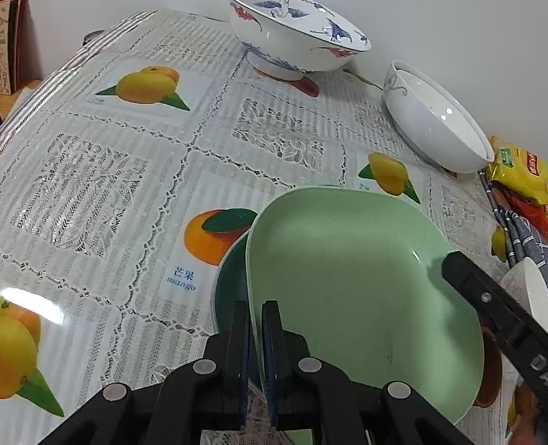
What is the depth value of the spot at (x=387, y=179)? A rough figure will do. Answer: About 269 millimetres.
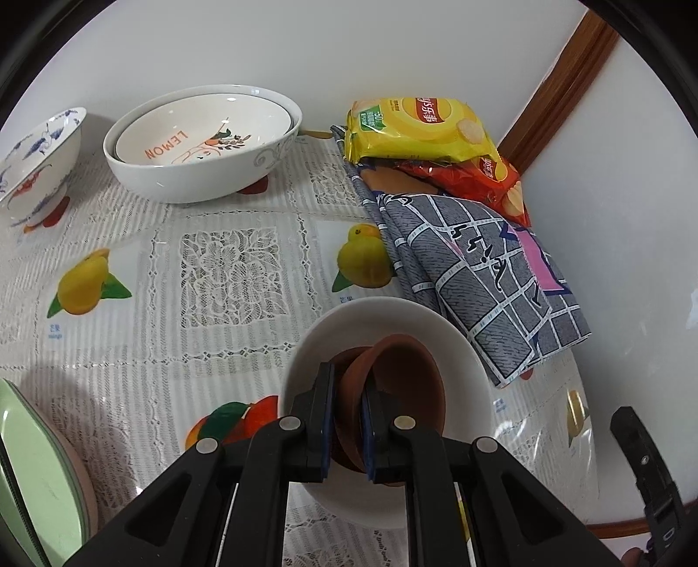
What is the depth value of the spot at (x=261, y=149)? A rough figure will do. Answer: About 166 millimetres.
